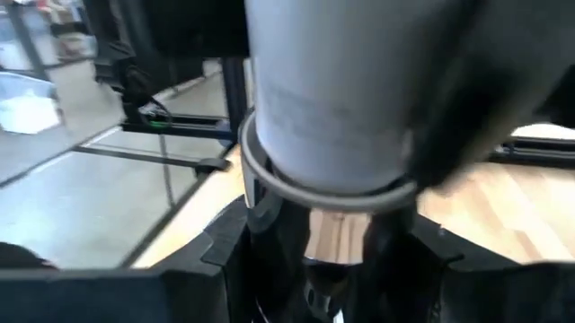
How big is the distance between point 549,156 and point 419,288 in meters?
0.54

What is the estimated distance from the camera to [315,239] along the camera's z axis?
66 mm

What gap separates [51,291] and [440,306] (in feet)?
0.22

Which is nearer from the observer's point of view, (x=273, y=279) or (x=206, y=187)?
(x=273, y=279)

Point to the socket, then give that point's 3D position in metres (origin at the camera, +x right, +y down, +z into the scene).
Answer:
(328, 117), at (0.007, -0.007, 0.050)

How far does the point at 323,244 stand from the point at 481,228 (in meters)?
0.36

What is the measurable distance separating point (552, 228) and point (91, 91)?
12.541 ft

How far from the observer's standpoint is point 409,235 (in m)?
0.07

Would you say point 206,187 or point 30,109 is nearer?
point 206,187

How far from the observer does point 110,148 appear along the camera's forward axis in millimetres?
2187

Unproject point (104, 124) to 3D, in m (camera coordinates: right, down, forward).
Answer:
(-1.647, -0.324, 2.609)

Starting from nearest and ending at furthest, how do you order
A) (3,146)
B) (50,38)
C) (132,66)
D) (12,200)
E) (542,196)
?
(542,196), (132,66), (12,200), (3,146), (50,38)

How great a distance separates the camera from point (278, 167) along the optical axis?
6.2 cm

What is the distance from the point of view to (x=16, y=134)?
2.49 meters

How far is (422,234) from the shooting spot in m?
0.07

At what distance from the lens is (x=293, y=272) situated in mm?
71

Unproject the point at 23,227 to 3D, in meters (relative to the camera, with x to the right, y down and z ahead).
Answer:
(-1.319, 0.342, 1.439)

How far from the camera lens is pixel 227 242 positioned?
0.220 feet
